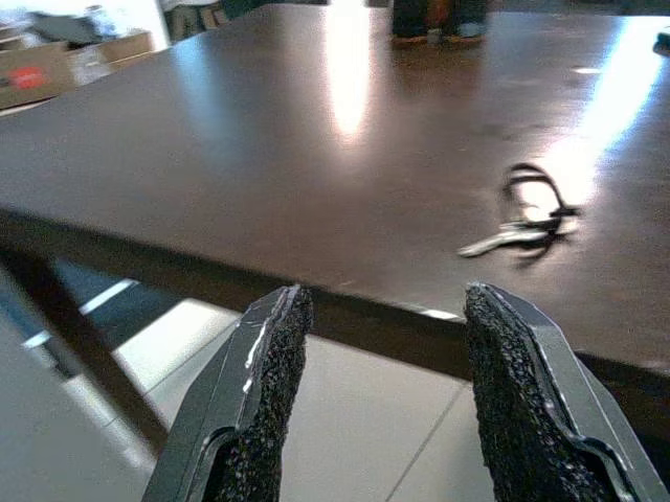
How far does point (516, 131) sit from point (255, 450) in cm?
36.1

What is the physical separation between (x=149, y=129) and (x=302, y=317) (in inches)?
14.37

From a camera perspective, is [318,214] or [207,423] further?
[318,214]

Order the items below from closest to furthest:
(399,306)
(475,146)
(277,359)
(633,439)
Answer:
1. (633,439)
2. (277,359)
3. (399,306)
4. (475,146)

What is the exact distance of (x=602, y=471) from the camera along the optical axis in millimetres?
62

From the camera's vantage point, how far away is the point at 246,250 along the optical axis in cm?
25.4

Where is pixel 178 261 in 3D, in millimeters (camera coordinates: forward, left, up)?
(264, 98, -2)

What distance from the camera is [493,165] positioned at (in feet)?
1.041

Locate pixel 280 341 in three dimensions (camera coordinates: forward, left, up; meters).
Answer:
(0.088, 0.012, -0.017)

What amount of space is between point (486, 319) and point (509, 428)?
2.5 centimetres

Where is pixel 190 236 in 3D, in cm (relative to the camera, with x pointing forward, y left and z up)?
(26.6, 9.2, 1.3)

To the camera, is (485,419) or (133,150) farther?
(133,150)

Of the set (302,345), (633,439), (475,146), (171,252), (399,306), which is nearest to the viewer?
(633,439)

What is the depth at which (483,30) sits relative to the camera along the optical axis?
0.593m

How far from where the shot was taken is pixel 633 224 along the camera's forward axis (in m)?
0.256

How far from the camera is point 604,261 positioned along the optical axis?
233mm

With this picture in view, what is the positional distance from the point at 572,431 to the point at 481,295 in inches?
1.71

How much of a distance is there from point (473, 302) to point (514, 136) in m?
0.291

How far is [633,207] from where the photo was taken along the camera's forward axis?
0.268m

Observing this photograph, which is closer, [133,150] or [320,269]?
[320,269]

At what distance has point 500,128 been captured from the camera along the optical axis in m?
0.368

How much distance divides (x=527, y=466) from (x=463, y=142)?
0.313 meters

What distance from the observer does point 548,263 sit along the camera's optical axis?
23.4 centimetres
